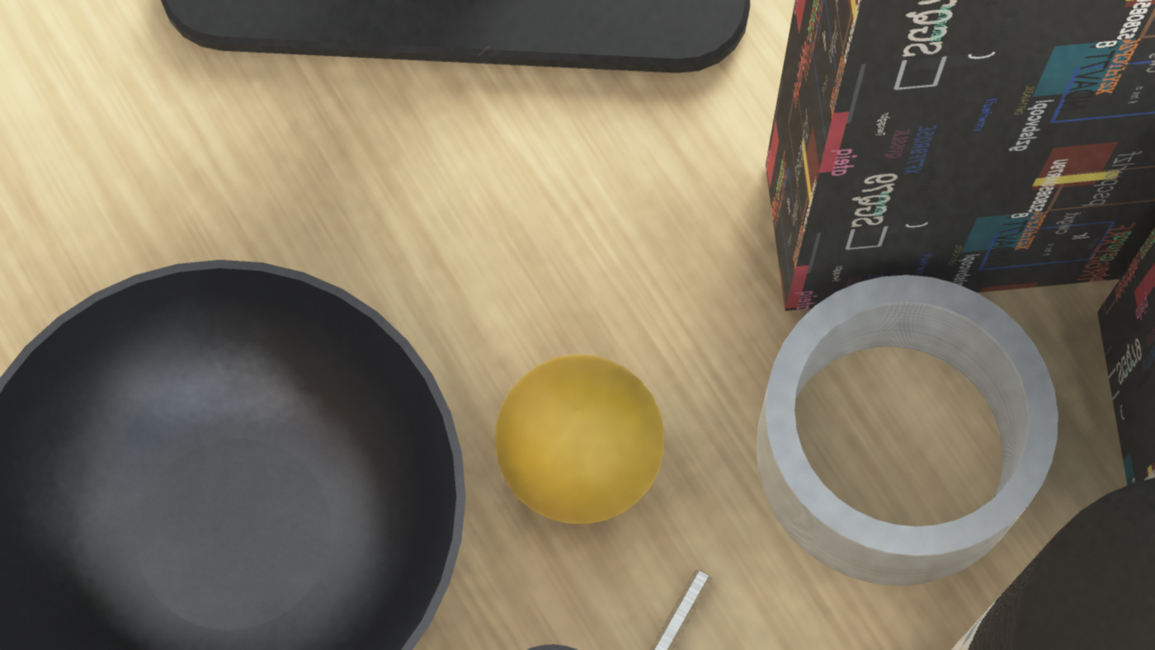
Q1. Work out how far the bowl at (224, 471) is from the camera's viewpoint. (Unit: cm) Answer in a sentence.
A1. It's roughly 72.5 centimeters from the lens.

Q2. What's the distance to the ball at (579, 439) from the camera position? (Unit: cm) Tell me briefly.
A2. Approximately 67.3 centimeters.

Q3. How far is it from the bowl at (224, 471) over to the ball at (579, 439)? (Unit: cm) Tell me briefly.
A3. 13.4 centimeters or so.

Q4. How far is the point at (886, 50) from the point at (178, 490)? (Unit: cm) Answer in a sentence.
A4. The distance is about 30.8 centimeters.

